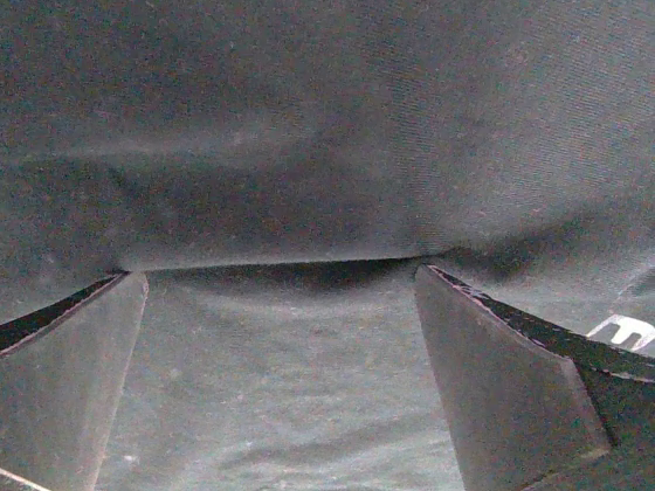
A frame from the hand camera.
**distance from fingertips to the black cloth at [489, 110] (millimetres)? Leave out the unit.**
78

